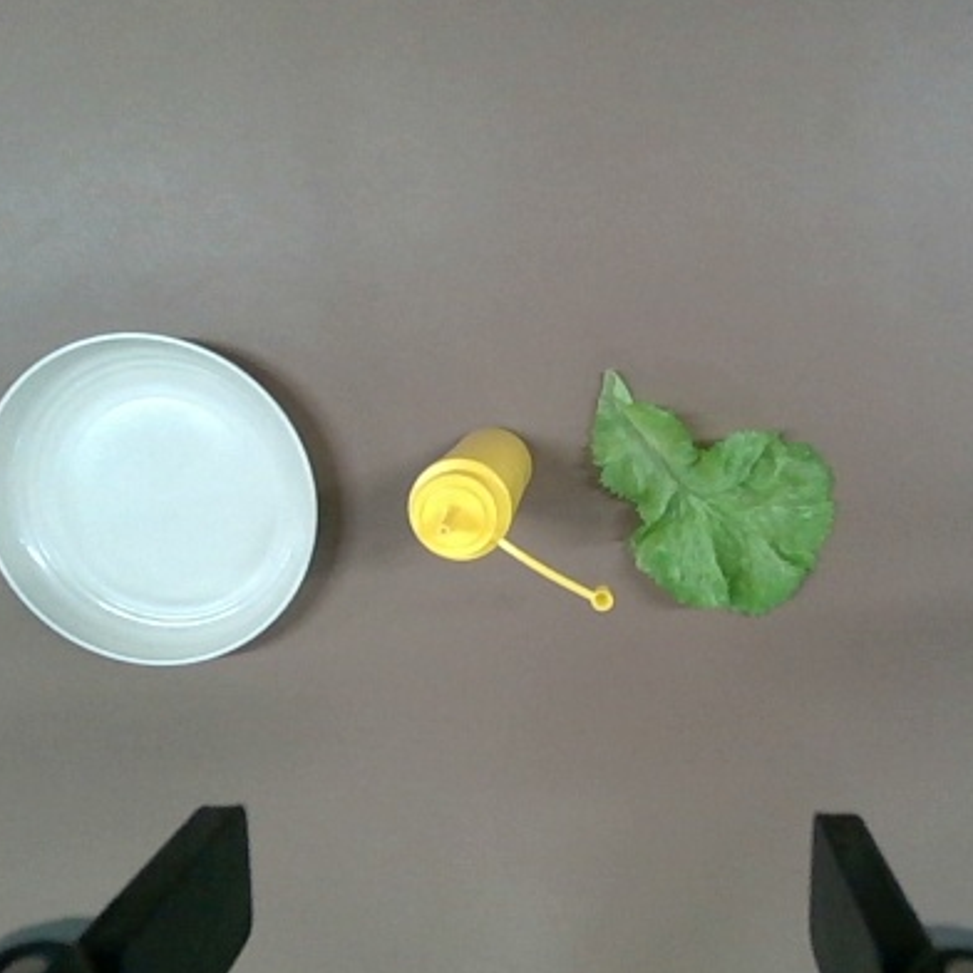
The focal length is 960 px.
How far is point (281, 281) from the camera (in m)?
0.555
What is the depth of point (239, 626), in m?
0.575
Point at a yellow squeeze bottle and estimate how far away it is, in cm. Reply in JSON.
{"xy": [465, 495], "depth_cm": 42.5}
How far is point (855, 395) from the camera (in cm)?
56.7
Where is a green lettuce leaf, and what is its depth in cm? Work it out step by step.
Position in the image: (735, 512)
Opposite edges: (599, 468), (817, 551)
Span in pixels = sqrt((817 - 599)^2 + (551 - 468)^2) = 233 px
True span ≈ 14.0 cm
Depth = focal length * true span / span in pixels = 960 * 14.0 / 233 = 57.7 cm
